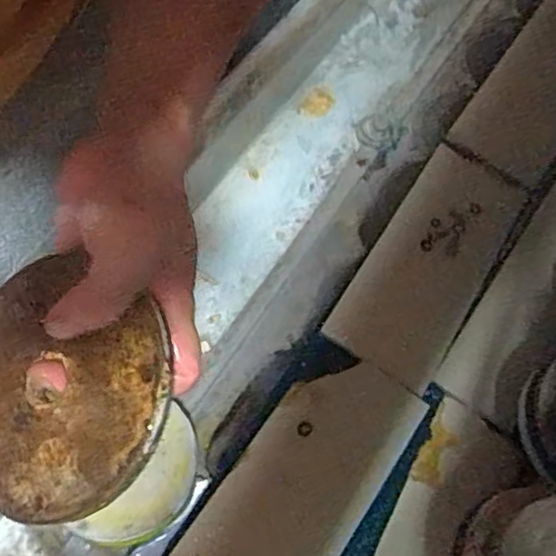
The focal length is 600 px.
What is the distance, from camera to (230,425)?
53.3 centimetres

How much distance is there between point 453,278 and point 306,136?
220 millimetres

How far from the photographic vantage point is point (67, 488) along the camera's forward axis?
261mm

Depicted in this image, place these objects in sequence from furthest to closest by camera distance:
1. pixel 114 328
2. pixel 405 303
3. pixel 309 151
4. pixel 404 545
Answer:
pixel 309 151 > pixel 405 303 > pixel 404 545 > pixel 114 328

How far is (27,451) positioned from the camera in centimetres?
27.4

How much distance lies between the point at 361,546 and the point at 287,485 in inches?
3.06

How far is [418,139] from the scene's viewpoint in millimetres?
662

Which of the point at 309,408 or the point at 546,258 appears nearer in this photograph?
the point at 309,408

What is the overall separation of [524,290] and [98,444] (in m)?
0.468

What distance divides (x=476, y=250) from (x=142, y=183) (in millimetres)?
426

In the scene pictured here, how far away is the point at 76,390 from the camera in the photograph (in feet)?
0.893

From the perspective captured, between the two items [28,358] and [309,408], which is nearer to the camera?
[28,358]

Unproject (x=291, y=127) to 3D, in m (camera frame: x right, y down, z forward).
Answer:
(0.015, -0.166, 0.669)

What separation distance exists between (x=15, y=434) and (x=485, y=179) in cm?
52.2

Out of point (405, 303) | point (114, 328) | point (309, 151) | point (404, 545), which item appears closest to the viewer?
point (114, 328)

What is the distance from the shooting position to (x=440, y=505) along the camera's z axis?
1.690 ft

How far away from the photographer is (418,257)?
60.8cm

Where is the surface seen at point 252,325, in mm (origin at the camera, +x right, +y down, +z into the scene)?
(-25, 46, 578)

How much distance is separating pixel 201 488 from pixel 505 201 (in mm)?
413

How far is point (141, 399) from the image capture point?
0.846ft

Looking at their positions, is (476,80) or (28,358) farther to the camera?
(476,80)

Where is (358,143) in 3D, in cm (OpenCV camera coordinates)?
(8.7, -14.6, 66.6)

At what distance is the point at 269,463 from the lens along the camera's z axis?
51.7 centimetres
